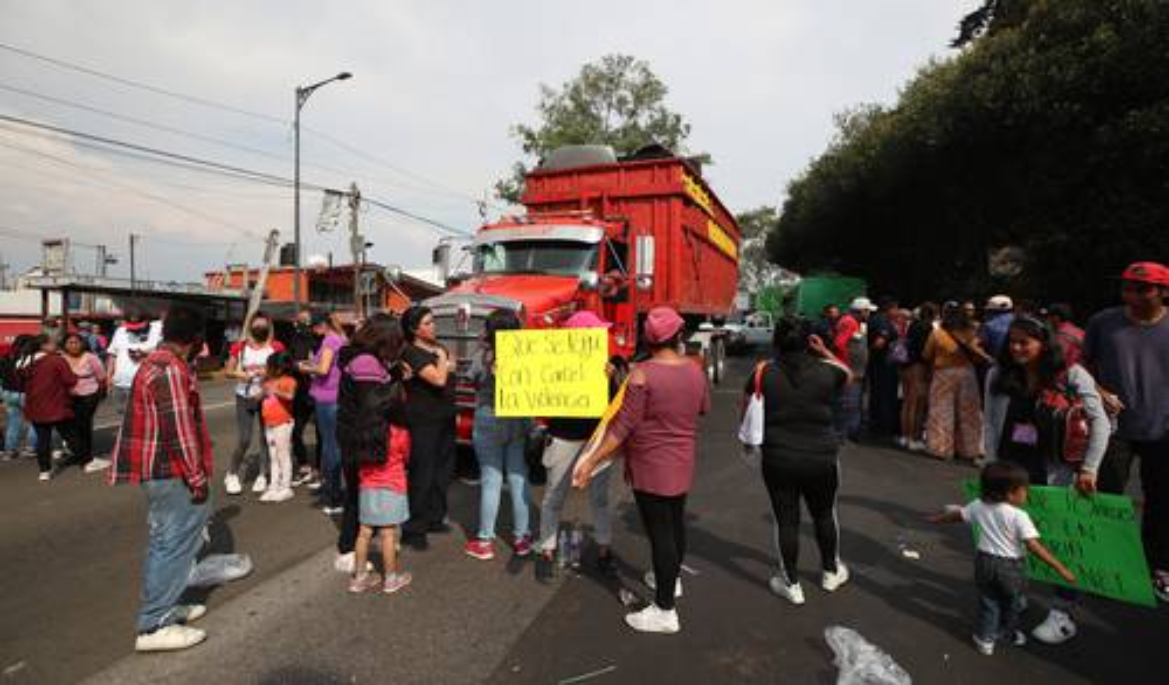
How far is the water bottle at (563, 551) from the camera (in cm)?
419.5
